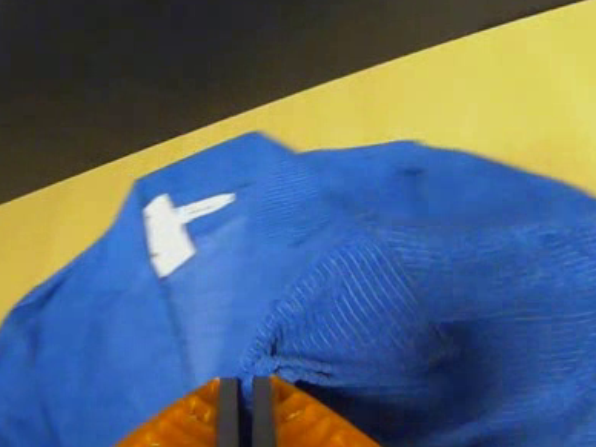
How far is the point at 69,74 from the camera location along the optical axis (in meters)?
0.409

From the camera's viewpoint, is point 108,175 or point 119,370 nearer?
point 119,370

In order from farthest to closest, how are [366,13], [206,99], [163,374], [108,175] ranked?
[108,175] > [206,99] > [366,13] > [163,374]

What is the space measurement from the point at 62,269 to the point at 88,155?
0.166m

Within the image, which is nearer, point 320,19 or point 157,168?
point 320,19

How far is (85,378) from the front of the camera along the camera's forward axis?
352mm

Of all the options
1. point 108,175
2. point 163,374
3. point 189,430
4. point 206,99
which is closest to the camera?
point 189,430

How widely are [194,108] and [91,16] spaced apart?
155 mm

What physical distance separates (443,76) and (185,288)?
11.53 inches

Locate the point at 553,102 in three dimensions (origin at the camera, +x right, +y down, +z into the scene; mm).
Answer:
(198, -98, 330)

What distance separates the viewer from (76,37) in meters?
0.369

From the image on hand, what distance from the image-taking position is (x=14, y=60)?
15.05 inches

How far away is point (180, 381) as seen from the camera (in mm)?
316

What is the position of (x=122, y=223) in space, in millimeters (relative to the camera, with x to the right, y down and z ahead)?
(-168, 2, 451)

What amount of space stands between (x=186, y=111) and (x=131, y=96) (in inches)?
2.35

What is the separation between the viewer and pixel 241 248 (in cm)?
36.5

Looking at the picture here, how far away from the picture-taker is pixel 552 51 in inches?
13.96

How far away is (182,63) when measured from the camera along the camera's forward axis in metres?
0.415

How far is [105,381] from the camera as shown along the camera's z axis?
13.47 inches

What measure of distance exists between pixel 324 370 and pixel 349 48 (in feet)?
1.119

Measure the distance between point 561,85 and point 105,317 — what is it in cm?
42.8

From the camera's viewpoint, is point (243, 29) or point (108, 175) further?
point (108, 175)

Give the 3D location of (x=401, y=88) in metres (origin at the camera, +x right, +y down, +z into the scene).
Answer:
(0.093, -0.132, 0.410)
